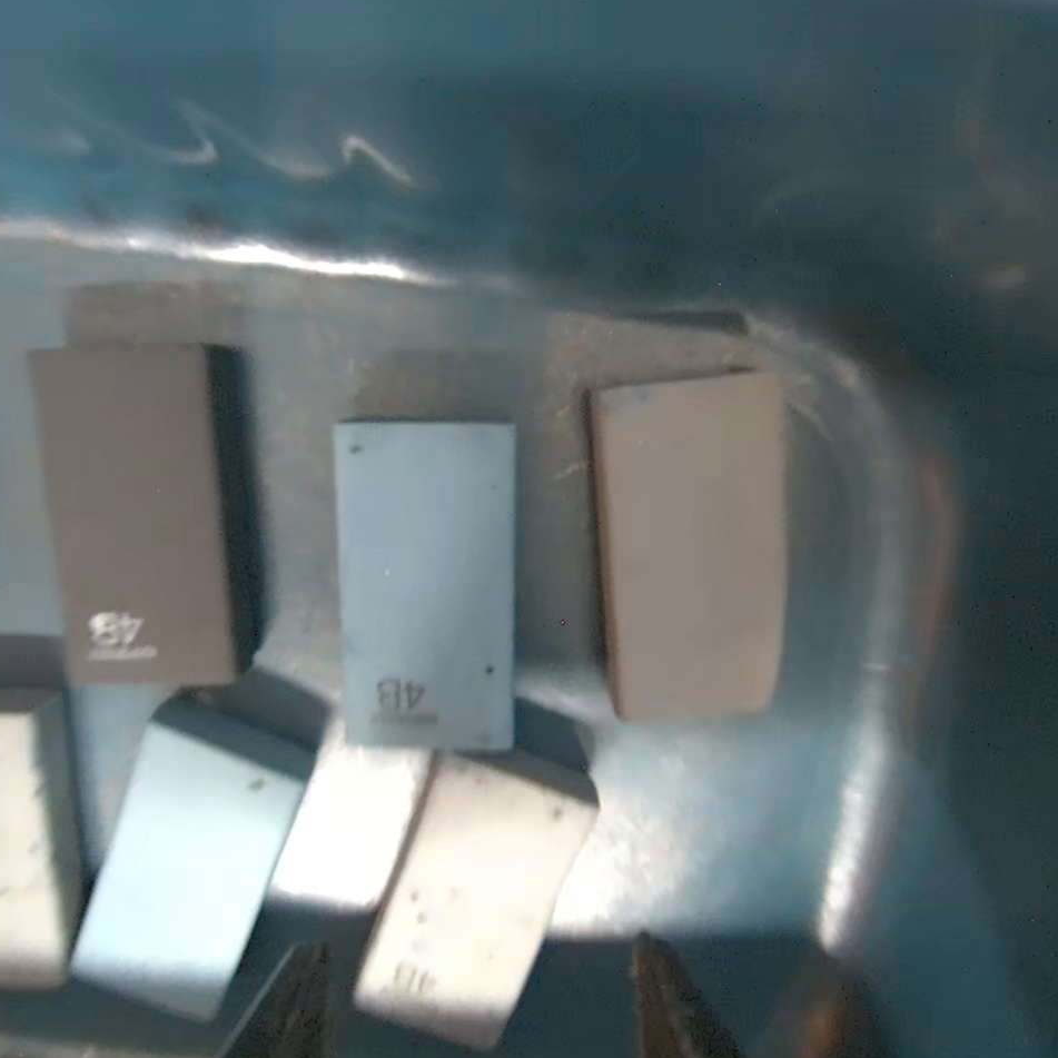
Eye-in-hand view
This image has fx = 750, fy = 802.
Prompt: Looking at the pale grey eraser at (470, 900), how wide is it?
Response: 25 millimeters wide.

